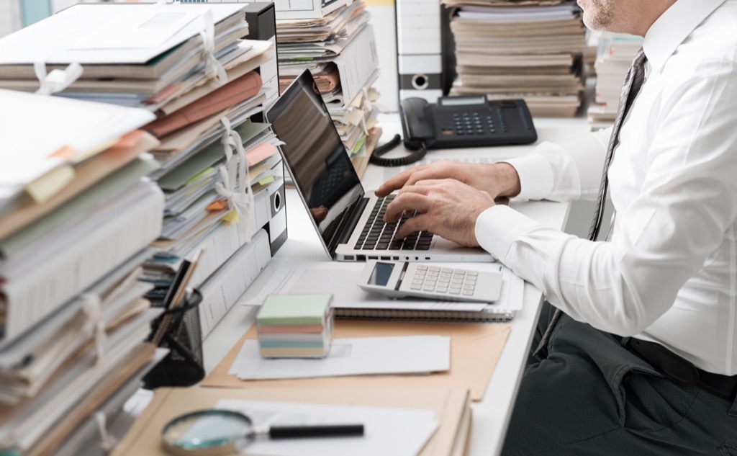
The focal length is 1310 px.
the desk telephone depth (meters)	2.2
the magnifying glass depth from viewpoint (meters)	1.3
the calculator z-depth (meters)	1.5
